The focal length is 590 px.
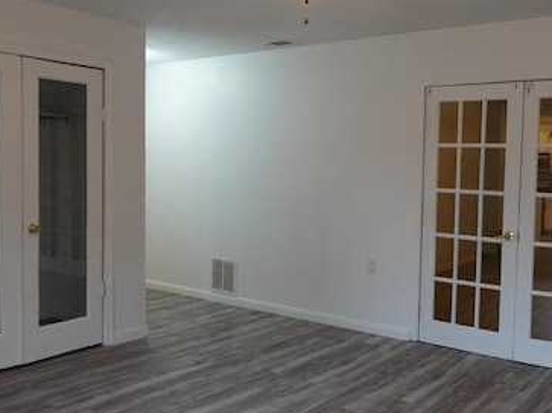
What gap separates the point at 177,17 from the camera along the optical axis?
15.0ft

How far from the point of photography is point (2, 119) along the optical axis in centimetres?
421

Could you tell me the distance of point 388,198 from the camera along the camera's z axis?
505cm

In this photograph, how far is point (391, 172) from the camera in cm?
502

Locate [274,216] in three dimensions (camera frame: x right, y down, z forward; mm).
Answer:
(-6, 96, 5843)

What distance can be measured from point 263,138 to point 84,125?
5.94 ft

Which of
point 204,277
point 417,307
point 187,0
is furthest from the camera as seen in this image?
point 204,277

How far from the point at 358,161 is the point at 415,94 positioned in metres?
0.79

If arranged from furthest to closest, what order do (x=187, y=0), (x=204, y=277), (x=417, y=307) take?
(x=204, y=277)
(x=417, y=307)
(x=187, y=0)

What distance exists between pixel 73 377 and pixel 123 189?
1512mm

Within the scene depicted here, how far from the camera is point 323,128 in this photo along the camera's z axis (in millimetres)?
5449

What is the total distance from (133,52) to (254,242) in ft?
7.09

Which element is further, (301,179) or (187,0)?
(301,179)

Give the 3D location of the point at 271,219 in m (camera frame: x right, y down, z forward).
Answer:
(-0.04, 0.13, 5.87)

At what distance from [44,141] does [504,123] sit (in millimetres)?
3428

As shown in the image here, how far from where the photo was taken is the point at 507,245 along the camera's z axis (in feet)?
14.5

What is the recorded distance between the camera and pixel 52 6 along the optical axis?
14.5 feet

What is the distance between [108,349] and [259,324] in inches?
53.9

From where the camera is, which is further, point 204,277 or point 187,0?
point 204,277

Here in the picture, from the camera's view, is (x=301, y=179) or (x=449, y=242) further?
(x=301, y=179)

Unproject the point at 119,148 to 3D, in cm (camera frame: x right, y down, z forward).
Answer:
(-125, -47, 489)

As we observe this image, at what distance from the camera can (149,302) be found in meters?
6.37

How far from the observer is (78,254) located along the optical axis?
15.5ft
